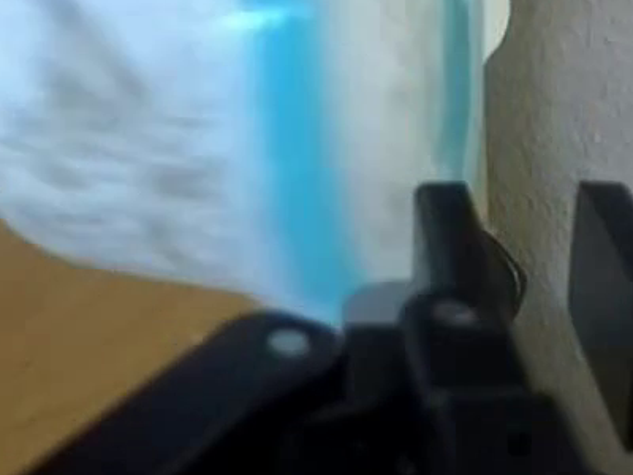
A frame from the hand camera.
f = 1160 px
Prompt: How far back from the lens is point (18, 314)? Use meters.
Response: Around 0.305 m

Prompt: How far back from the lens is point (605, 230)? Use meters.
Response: Around 0.155 m

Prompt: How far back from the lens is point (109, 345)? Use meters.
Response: Around 0.337 m

